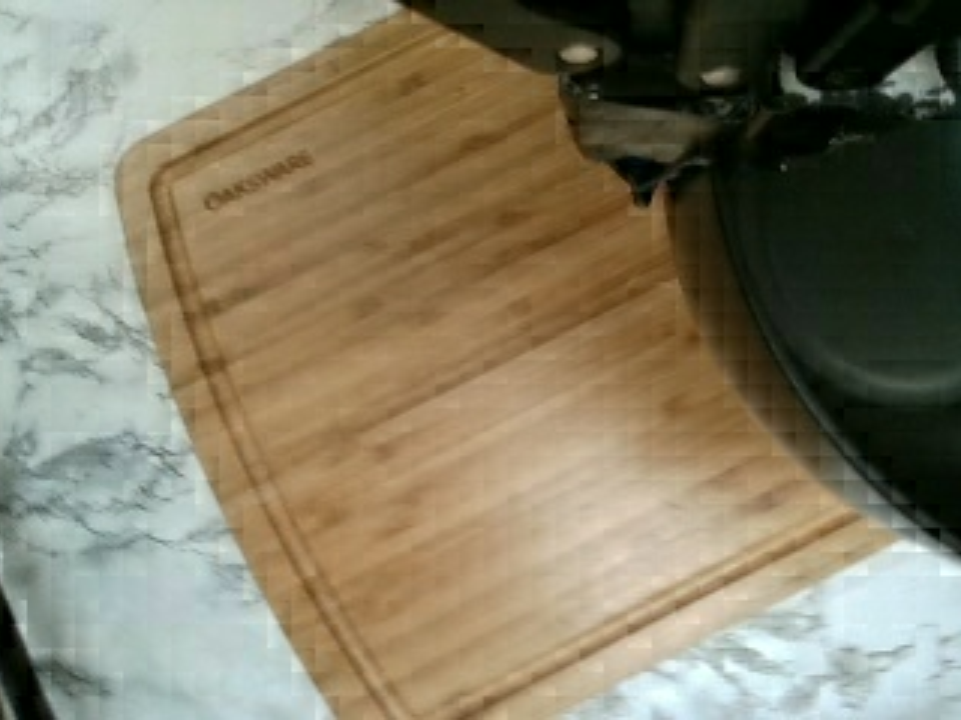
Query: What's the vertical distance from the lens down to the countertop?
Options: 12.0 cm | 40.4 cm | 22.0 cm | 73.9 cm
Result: 40.4 cm
